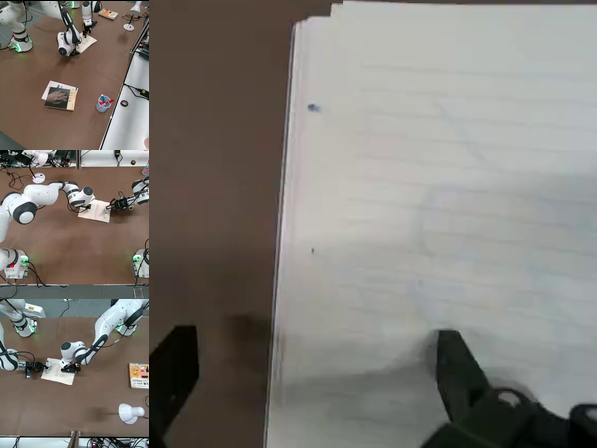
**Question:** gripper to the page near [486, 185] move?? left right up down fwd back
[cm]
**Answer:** 5.9 centimetres to the right, 5.8 centimetres up and 0.6 centimetres back in the gripper frame.

